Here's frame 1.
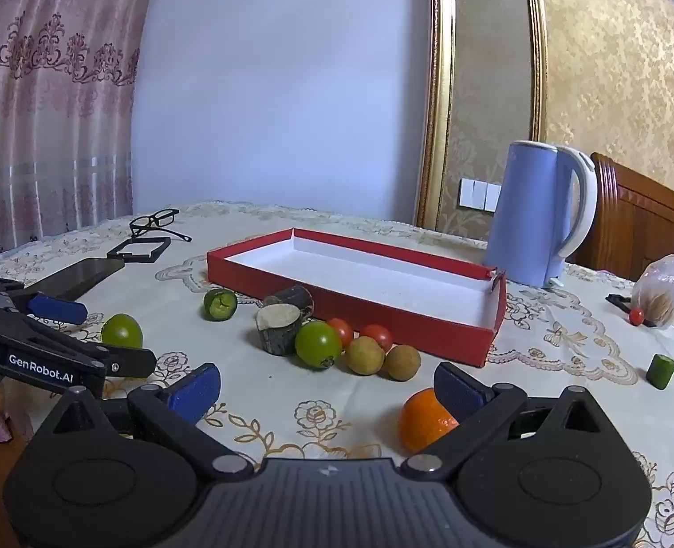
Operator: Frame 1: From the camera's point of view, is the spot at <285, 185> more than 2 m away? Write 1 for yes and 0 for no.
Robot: 0
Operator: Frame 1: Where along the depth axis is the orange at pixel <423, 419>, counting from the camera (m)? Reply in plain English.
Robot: The orange at pixel <423, 419> is at a depth of 0.158 m.
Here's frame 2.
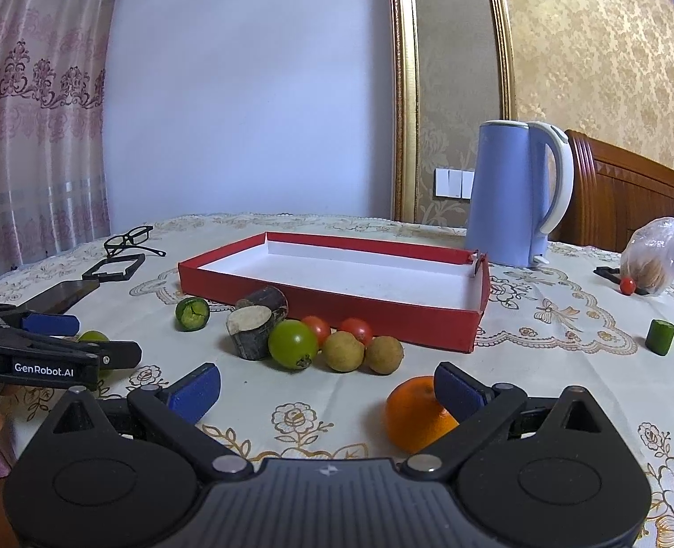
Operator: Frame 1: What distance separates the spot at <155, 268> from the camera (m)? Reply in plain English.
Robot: The distance between the lens and the spot at <155, 268> is 0.401 m.
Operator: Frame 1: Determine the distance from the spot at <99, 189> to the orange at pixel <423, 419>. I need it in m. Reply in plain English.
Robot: A straight line from the spot at <99, 189> to the orange at pixel <423, 419> would be 1.501 m long.
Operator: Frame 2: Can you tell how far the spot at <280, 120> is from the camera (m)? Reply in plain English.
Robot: Relative to the camera, the spot at <280, 120> sits at a depth of 1.065 m.
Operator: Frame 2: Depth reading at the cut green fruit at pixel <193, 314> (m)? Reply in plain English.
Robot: From where the picture was taken, the cut green fruit at pixel <193, 314> is about 0.268 m away.
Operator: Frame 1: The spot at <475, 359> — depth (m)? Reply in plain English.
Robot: In camera coordinates, the spot at <475, 359> has a depth of 0.249 m.
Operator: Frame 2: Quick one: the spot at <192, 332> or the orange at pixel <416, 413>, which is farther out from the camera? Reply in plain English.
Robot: Between the orange at pixel <416, 413> and the spot at <192, 332>, the greater distance from the camera belongs to the spot at <192, 332>.
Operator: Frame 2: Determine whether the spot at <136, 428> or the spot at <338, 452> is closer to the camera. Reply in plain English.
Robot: Between the spot at <338, 452> and the spot at <136, 428>, the nearer to the camera turns out to be the spot at <136, 428>.
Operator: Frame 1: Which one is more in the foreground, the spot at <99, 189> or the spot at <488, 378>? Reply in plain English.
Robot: Between the spot at <488, 378> and the spot at <99, 189>, the nearer to the camera turns out to be the spot at <488, 378>.
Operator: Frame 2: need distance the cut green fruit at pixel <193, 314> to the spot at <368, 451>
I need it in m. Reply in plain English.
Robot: The distance of the cut green fruit at pixel <193, 314> from the spot at <368, 451> is about 0.191 m.
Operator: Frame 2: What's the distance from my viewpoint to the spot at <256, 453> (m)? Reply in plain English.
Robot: In camera coordinates, the spot at <256, 453> has a depth of 0.149 m.
